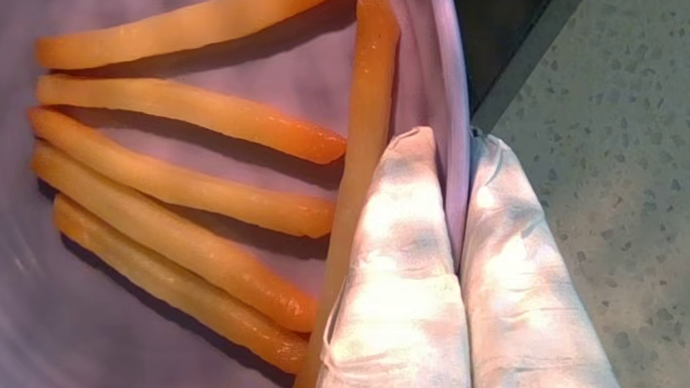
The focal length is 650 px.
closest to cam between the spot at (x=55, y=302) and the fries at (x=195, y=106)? Looks like the fries at (x=195, y=106).
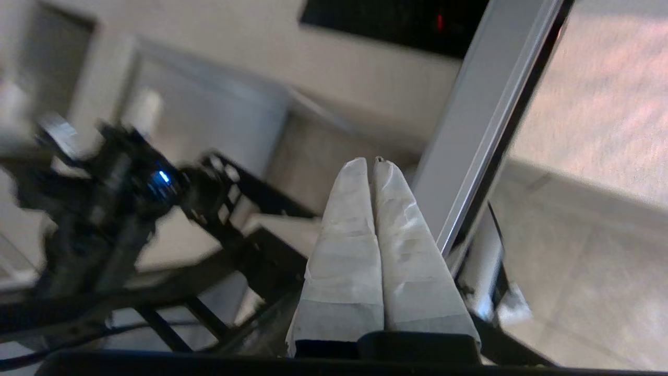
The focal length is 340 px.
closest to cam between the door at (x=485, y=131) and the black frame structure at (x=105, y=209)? Looks like the door.
